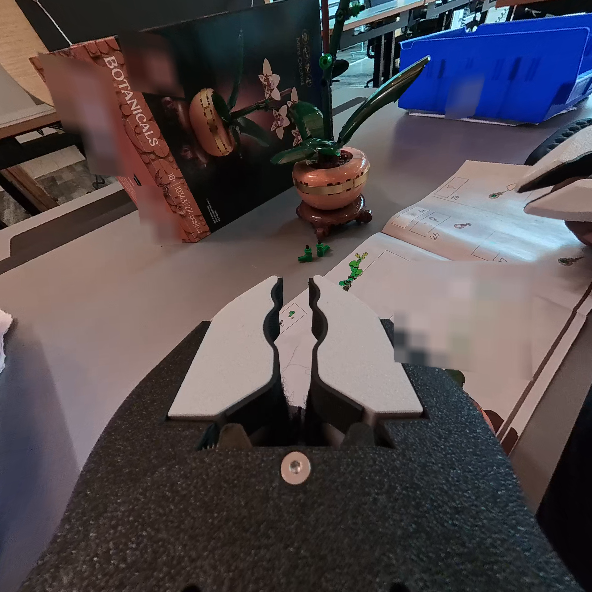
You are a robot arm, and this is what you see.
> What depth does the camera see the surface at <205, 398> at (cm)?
6.7 centimetres.
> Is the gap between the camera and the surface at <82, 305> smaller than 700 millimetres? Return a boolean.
True
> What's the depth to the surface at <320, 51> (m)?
0.318 metres.
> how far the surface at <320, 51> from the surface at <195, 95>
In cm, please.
18.4 centimetres.
